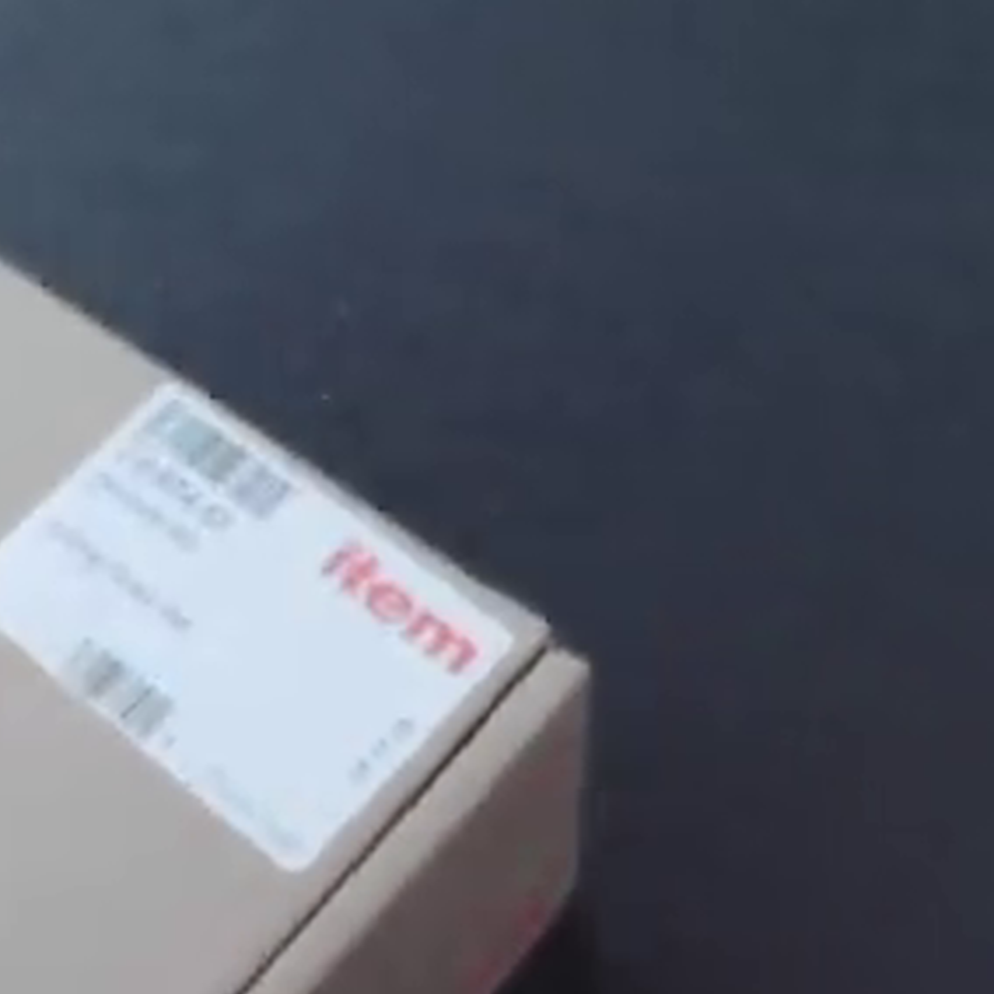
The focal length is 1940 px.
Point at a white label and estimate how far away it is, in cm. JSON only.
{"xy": [190, 579], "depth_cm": 27.1}
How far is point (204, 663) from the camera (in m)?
0.265
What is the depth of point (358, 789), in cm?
25.4
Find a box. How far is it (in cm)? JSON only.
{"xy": [12, 806], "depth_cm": 26.0}
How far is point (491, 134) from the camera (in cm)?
41.7
